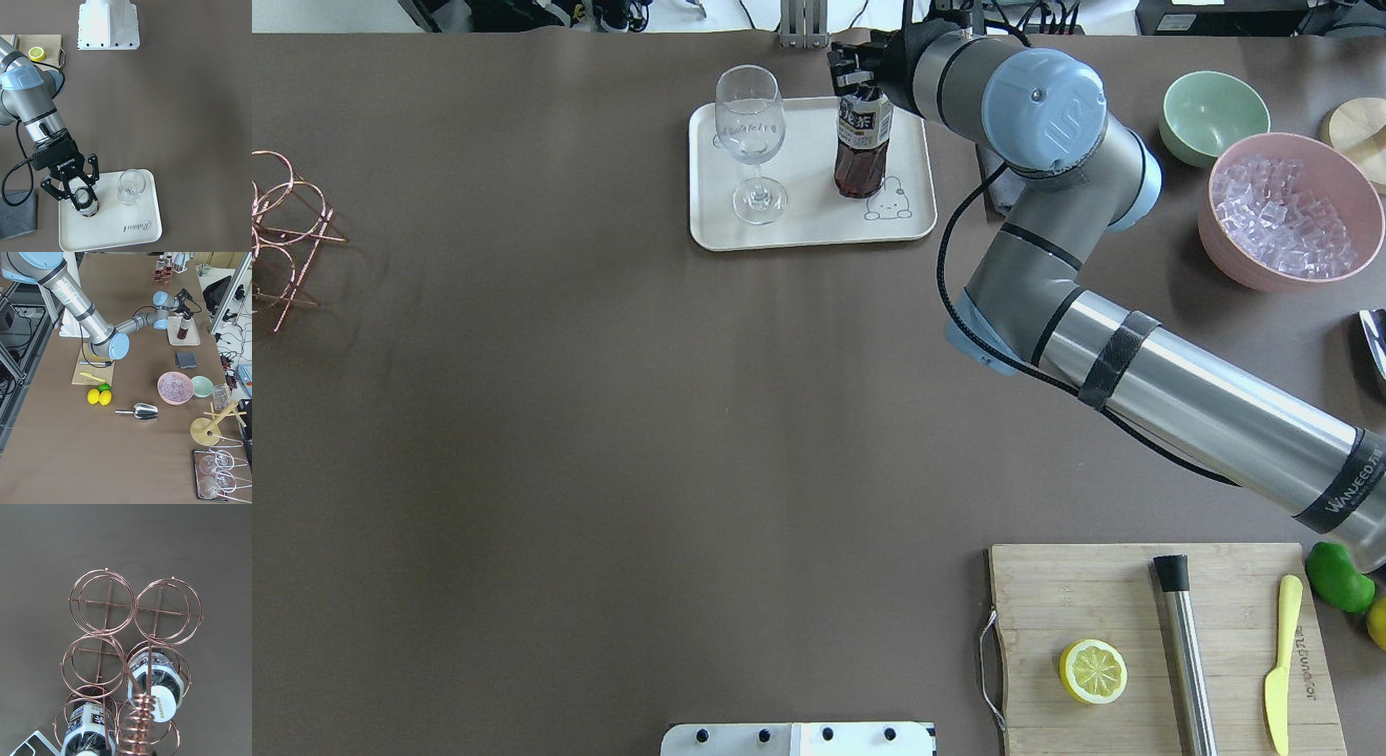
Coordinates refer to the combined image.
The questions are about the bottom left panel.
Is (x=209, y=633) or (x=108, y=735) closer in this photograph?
(x=108, y=735)

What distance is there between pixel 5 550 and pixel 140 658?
11.68 inches

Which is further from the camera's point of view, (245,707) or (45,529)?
(245,707)

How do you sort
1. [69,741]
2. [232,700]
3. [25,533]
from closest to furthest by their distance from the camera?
[69,741]
[25,533]
[232,700]

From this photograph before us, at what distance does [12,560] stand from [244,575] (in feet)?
1.298

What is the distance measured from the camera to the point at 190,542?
0.416 meters

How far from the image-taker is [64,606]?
0.422 meters

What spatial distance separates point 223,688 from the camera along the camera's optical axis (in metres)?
0.441

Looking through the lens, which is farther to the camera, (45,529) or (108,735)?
(45,529)

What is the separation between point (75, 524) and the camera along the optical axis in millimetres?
409

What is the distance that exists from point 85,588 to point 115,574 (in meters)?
0.057

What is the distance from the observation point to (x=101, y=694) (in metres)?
0.416

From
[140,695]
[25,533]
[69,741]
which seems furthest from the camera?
[25,533]

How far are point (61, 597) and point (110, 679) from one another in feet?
0.554

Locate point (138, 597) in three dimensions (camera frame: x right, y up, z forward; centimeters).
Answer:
(2.0, 5.5, 41.2)

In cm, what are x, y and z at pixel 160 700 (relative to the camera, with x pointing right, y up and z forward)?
(3.7, -7.6, 26.7)

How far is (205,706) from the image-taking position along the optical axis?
1.457 ft

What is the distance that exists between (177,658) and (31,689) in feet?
0.881

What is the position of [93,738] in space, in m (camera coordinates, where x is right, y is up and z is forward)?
(-0.040, -0.131, 0.292)

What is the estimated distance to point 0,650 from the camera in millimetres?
427

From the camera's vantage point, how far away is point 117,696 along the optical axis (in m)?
0.440

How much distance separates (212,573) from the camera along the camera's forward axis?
422mm

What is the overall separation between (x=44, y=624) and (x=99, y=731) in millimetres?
215
